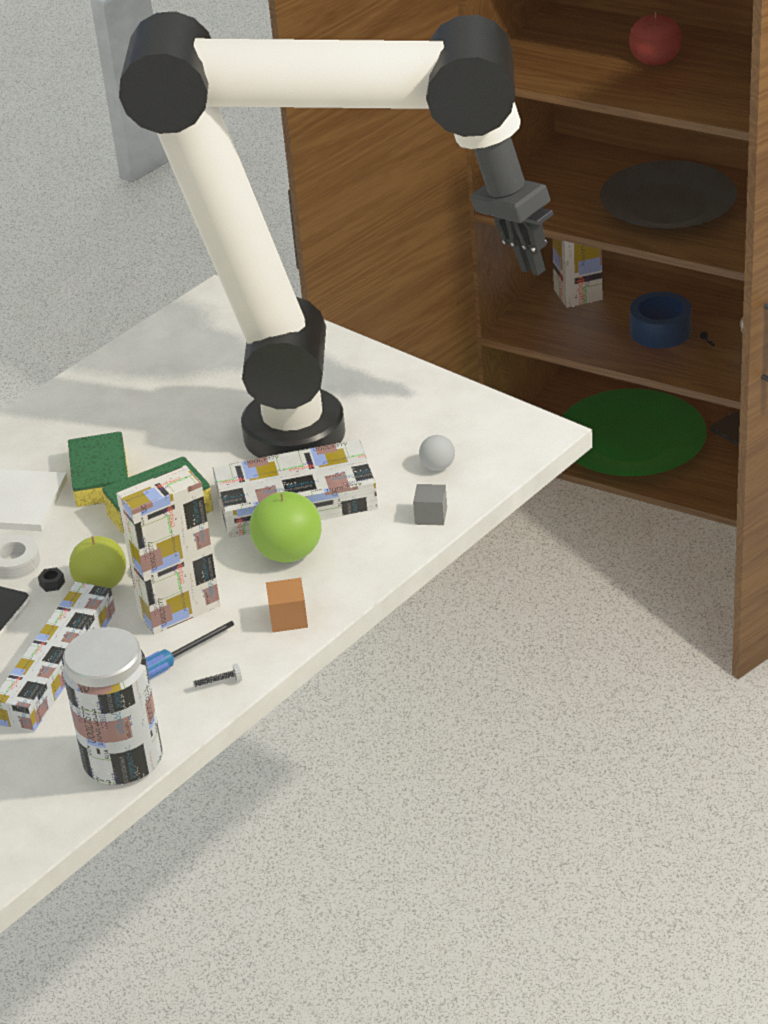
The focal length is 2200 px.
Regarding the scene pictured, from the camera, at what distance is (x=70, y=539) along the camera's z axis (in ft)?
8.403

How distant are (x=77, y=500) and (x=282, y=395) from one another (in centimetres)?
27.3

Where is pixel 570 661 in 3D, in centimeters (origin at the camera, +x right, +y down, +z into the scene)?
(29.7, 23.8, 350.3)

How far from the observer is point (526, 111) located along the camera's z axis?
371.3 centimetres

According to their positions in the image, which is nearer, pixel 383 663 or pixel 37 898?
pixel 37 898

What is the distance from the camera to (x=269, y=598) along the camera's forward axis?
7.835 ft

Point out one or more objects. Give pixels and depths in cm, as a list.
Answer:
- ball (437, 452): 258.6 cm

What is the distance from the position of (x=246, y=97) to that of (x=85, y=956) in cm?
131.6

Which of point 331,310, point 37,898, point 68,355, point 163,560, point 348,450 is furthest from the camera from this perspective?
point 68,355

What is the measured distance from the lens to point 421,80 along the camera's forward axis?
236.8 centimetres

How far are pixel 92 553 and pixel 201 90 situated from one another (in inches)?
20.54

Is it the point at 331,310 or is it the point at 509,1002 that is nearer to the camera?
the point at 509,1002

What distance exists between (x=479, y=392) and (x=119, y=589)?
543 mm

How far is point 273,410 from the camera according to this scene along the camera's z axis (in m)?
2.630

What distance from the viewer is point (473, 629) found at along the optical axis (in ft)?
11.751

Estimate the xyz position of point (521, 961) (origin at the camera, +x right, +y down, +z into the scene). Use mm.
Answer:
(189, 618, 3026)

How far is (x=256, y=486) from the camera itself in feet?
8.366

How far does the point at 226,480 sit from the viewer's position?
8.410 feet
